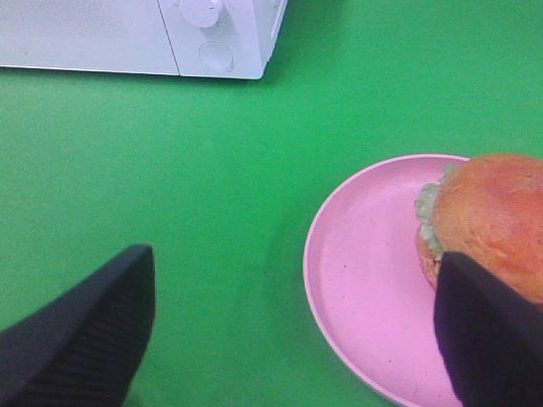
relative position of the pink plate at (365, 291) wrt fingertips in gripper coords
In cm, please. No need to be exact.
right: 5 cm, down: 16 cm and forward: 21 cm
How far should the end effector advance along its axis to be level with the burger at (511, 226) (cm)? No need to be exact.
about 15 cm
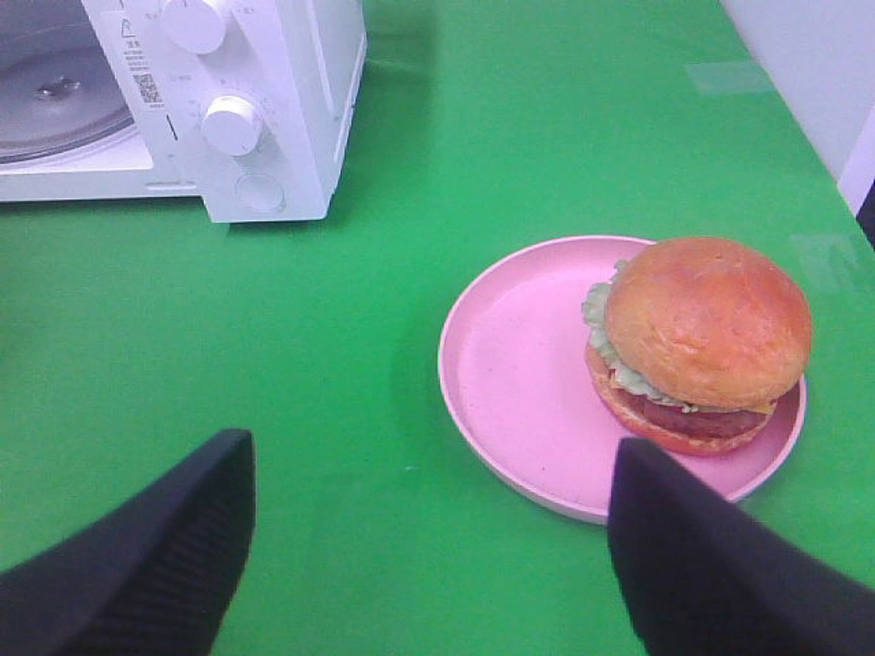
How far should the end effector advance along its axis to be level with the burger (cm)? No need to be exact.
about 20 cm
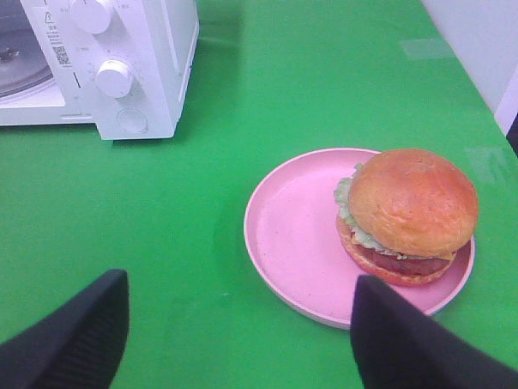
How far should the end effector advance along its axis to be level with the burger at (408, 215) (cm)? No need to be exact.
about 20 cm
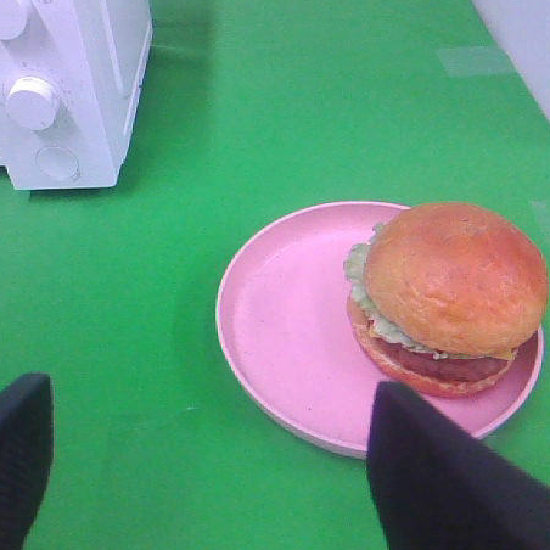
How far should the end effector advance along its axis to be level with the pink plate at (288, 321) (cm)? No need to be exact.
about 29 cm
